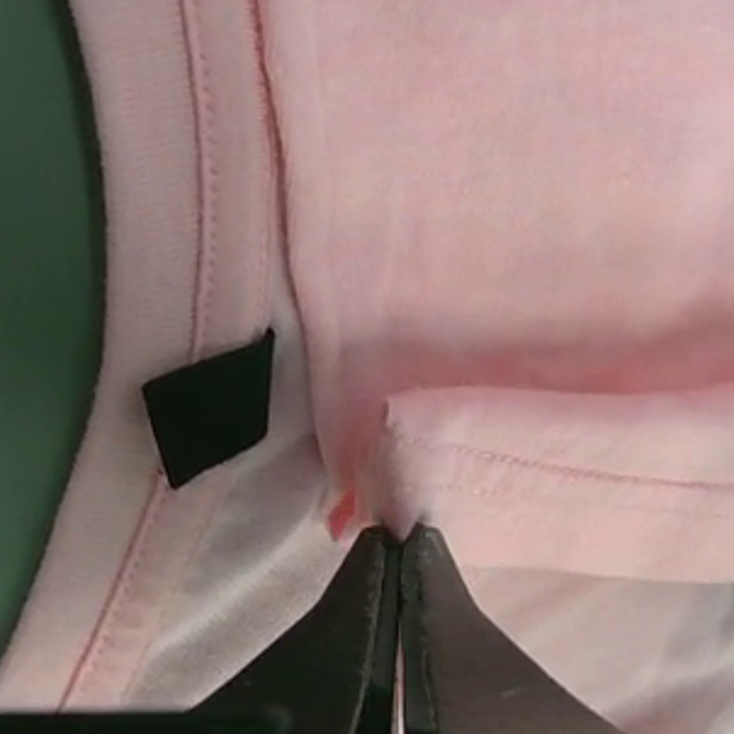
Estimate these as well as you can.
**Question:** I want to know how far the small black tag is from the camera.
A. 12.9 cm
B. 42.8 cm
C. 23.5 cm
D. 7.1 cm
**Answer:** A

**Question:** Do you know how wide the small black tag is?
**Answer:** 1.8 cm

